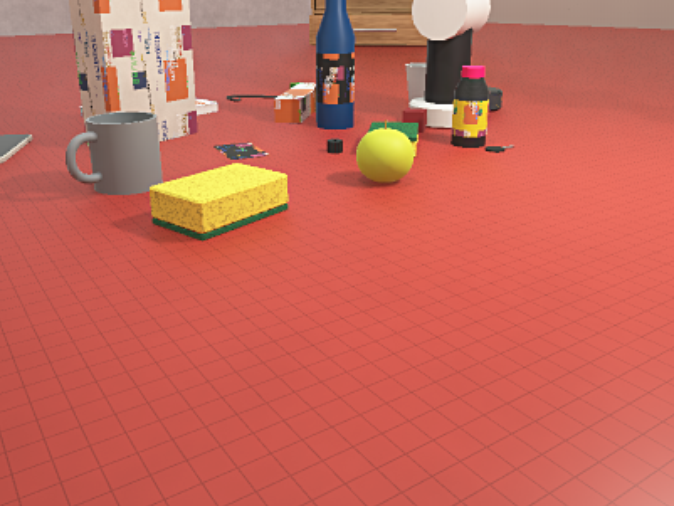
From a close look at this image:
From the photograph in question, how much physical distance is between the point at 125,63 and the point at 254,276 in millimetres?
488

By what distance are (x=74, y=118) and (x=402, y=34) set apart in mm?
1577

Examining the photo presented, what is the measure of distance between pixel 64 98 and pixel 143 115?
708mm

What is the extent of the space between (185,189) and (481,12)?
611 millimetres

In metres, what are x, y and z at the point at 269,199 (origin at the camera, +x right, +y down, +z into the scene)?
(-0.064, -0.051, 0.594)

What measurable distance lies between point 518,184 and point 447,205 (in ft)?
0.387

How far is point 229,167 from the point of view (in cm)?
63.0

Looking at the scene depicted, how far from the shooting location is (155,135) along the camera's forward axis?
668 millimetres

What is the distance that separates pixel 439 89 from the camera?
0.979 m

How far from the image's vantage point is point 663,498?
0.278 meters

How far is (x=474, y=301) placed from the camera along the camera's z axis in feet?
1.448

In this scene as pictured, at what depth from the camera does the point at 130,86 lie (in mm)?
832

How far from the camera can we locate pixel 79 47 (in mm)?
812

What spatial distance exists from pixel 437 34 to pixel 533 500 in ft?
2.594

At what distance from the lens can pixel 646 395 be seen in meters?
0.345

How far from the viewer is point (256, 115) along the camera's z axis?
109.6cm

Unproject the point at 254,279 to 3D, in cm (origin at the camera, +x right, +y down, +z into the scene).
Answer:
(-6.1, 2.0, 47.0)

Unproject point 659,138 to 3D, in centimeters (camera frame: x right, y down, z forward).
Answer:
(45.6, -16.3, 91.7)
